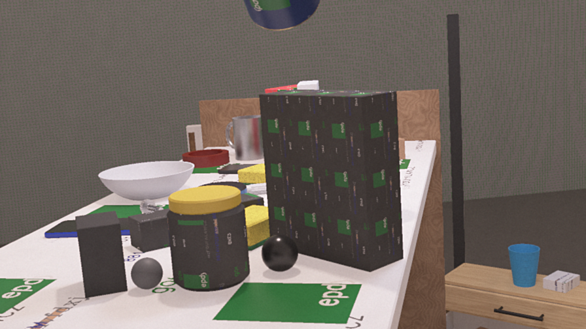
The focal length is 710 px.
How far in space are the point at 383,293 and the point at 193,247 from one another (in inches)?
8.10

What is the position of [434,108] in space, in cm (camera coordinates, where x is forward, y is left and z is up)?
(166.3, -33.0, 13.2)

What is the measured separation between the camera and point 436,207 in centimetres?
170.7

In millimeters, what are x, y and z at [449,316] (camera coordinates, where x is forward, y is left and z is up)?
(2222, -487, -475)

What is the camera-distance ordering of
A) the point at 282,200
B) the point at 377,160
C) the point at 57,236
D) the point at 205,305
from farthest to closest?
the point at 57,236 → the point at 282,200 → the point at 377,160 → the point at 205,305

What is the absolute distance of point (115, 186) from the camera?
1.214m

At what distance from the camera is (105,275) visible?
782 millimetres

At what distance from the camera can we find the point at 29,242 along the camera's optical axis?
102.5 centimetres

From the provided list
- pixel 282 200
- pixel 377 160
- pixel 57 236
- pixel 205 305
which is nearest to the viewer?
pixel 205 305

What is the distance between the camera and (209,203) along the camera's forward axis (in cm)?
75.5

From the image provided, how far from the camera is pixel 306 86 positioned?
4.492 feet

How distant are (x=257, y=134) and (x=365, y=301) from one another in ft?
2.923

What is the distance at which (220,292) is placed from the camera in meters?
0.771

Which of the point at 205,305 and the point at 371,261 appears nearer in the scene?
the point at 205,305

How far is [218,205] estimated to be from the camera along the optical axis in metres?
0.759

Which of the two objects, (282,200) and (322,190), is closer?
(322,190)

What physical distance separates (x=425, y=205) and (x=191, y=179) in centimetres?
60.4

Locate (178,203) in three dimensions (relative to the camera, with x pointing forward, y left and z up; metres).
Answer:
(0.762, 0.122, -0.042)

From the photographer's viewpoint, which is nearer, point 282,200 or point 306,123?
point 306,123

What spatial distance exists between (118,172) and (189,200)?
0.603m

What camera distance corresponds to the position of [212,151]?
1606mm

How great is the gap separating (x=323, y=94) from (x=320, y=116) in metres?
0.025

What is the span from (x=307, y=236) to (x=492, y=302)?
1.388 metres
